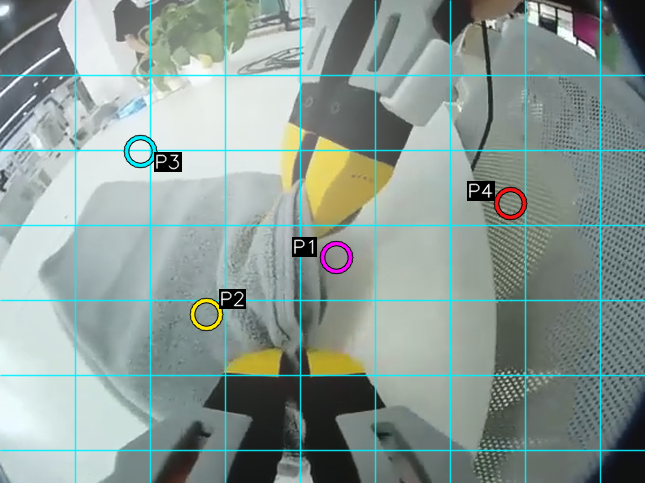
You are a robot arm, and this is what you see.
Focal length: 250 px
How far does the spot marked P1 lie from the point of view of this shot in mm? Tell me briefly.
Depth: 158 millimeters.
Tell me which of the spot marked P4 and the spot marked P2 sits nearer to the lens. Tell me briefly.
The spot marked P2, I think.
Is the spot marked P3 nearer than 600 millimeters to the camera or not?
yes
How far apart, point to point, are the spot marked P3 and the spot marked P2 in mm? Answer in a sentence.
My estimate is 381 millimeters.
